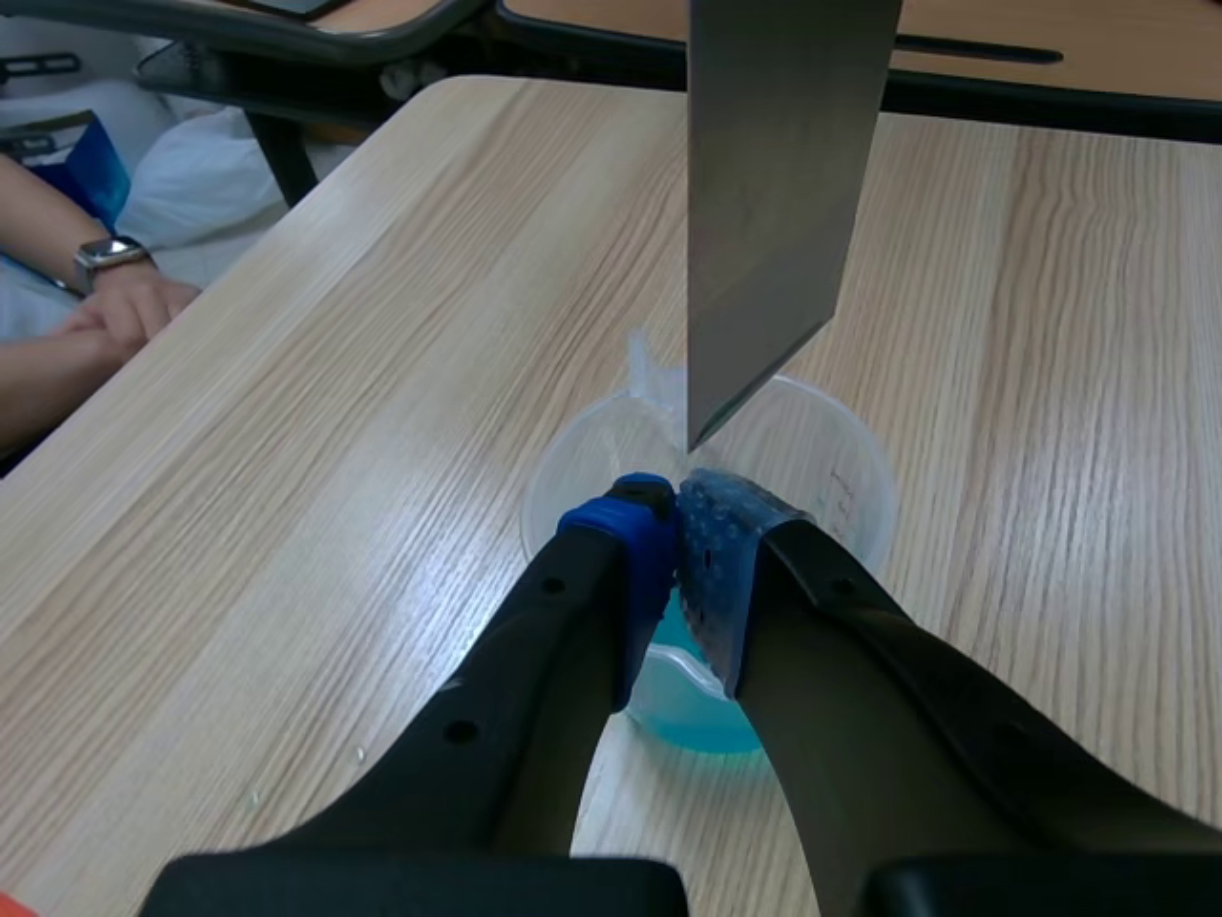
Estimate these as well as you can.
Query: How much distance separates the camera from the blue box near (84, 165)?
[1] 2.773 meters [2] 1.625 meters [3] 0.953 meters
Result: [2]
